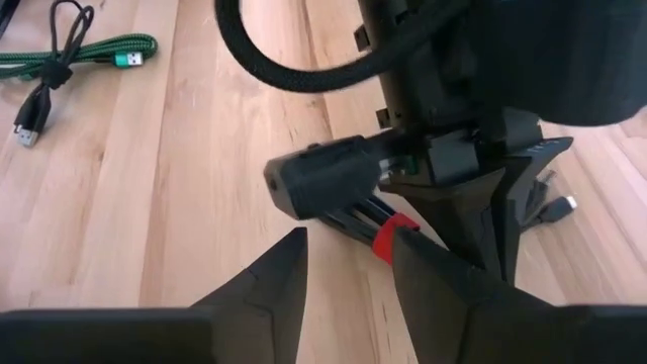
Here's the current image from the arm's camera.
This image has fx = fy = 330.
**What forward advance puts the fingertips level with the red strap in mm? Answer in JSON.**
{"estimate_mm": 64}

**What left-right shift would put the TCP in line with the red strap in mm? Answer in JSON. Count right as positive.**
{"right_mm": 24}

